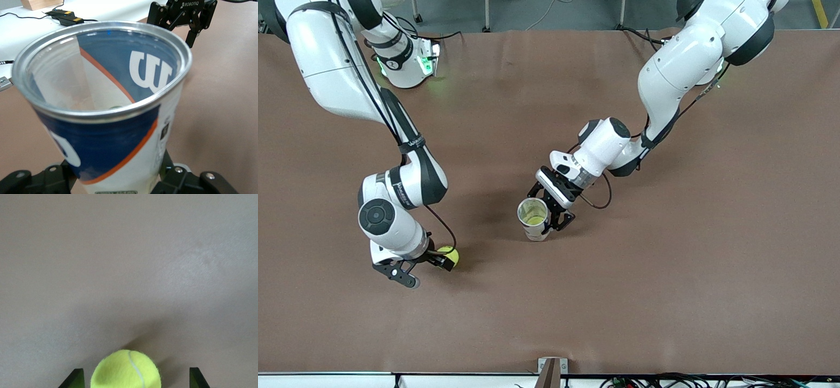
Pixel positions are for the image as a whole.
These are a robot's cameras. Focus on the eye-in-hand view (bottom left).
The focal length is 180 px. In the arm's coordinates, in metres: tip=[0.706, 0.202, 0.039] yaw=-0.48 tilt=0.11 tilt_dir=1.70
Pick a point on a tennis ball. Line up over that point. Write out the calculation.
Tennis ball: pixel (126, 383)
Going straight down, the gripper lands at: (137, 371)
Gap right in the picture ≈ -0.008 m
Gap up in the picture ≈ -0.006 m
Picture right, in the arm's axes = (cos(yaw), sin(yaw)) = (cos(-0.48), sin(-0.48)) = (0.887, -0.462)
Picture up, in the arm's axes = (-sin(yaw), cos(yaw)) = (0.462, 0.887)
Move = gap right * picture right + gap up * picture up = -0.008 * (0.887, -0.462) + (-0.006) * (0.462, 0.887) = (-0.010, -0.002) m
Goal = tip + move = (0.706, 0.202) + (-0.010, -0.002) = (0.696, 0.200) m
Distance to move = sqrt((-0.010)^2 + (-0.002)^2) = 0.010 m
Already lined up (within 0.02 m)? 0.010 < 0.02, so yes
